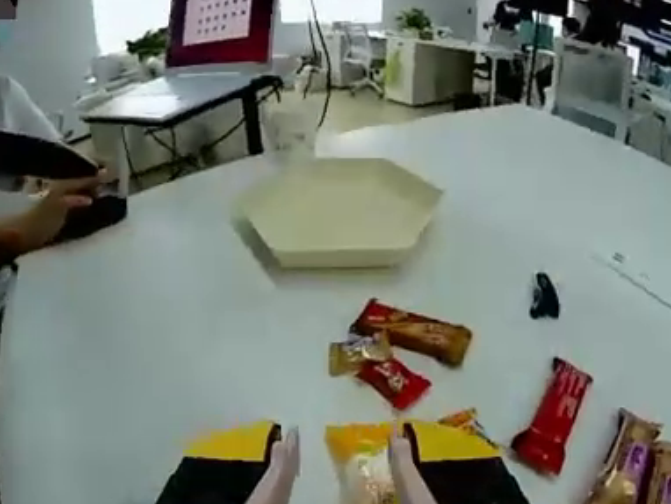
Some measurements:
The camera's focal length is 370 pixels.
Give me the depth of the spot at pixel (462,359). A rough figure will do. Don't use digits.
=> Ten inches.
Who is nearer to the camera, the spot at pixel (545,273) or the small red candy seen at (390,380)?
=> The small red candy seen at (390,380).
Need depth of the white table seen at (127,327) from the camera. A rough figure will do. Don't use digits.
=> Eleven inches.
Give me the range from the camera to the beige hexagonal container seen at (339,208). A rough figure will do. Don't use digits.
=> Sixteen inches.
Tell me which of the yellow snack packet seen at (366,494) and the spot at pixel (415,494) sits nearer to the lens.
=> The spot at pixel (415,494).
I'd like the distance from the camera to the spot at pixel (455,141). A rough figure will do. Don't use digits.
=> Twenty-four inches.
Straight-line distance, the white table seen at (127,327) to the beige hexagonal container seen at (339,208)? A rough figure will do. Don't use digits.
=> Ten inches.
